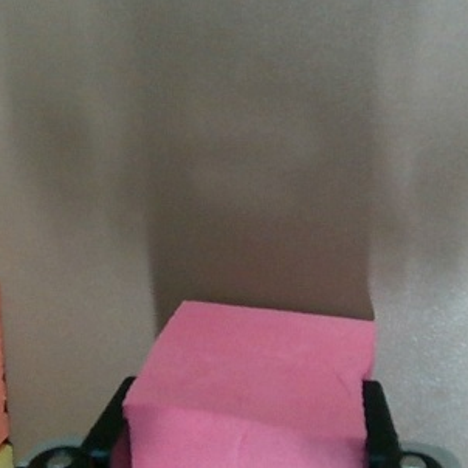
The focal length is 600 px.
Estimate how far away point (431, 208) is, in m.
0.171
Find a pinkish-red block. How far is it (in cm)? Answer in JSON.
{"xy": [245, 409], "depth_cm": 13.2}
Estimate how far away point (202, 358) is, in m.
0.150
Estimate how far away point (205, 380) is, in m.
0.141
